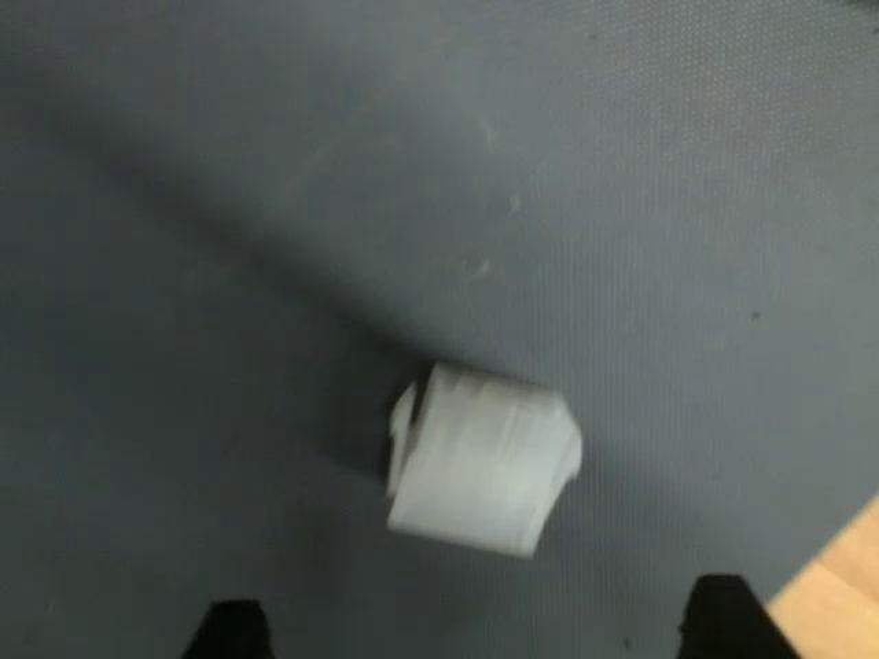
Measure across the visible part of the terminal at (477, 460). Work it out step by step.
Physical span ~ 3.1 cm
Endpoints: (389, 441), (570, 480)
Span in the image = sqrt((570 - 389)**2 + (480 - 441)**2) = 185 px
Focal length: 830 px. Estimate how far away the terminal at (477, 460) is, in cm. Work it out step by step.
Depth = focal length * physical span / span in the image = 830 * 3.1 / 185 = 13.9 cm
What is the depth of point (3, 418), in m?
0.138
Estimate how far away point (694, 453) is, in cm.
15.0
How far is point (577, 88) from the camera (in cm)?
12.7
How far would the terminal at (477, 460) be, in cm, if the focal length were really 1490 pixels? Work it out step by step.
Depth = focal length * physical span / span in the image = 1490 * 3.1 / 185 = 25.0 cm
